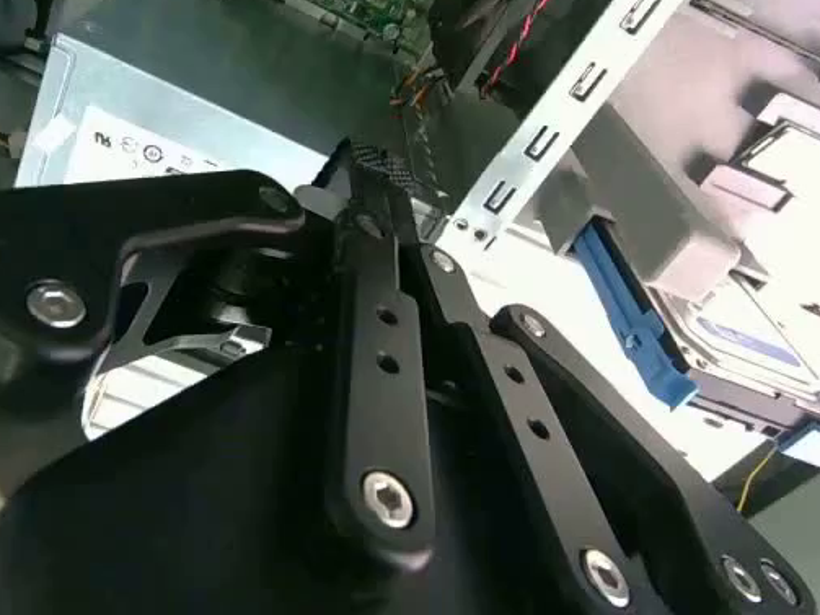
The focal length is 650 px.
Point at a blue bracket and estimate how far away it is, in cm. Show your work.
Pixel: (638, 328)
Edge pixels: (612, 327), (649, 306)
Size in pixels = √((649 − 612)² + (327 − 306)²) = 43 px
True size ≈ 1.9 cm
Depth = focal length × true size / size in pixels = 650 × 1.9 / 43 = 28.7 cm
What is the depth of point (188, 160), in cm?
22.0
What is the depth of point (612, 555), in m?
0.068
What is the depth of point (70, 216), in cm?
8.7
